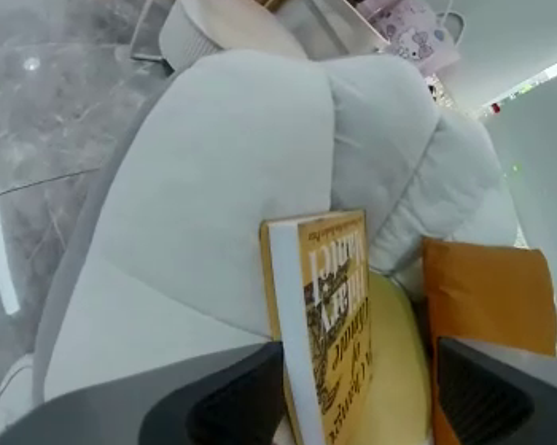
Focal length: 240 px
How far away from the viewer does the spot at pixel (553, 342) sit? Answer: 0.252m
Which one's further back, the spot at pixel (449, 56) or the book at (334, 337)? Answer: The spot at pixel (449, 56)
Report the depth value at the spot at pixel (271, 386). Answer: 0.079m
Please tell me the depth of the spot at pixel (390, 355) as seen from the camera. Answer: 0.327m
Roughly how much farther back than the spot at pixel (223, 59) is the spot at pixel (506, 40)? Answer: 0.354m
